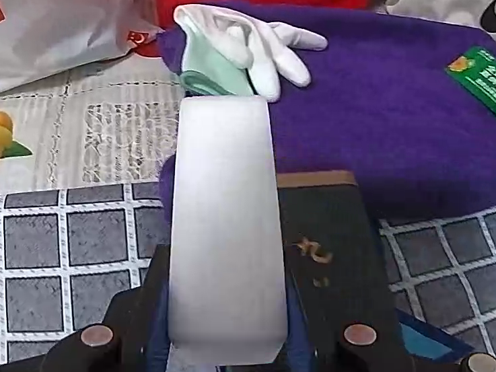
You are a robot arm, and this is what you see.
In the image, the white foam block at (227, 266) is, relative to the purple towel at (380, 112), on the left.
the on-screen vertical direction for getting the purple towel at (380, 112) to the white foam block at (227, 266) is down
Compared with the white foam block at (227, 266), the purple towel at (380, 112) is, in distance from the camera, farther.
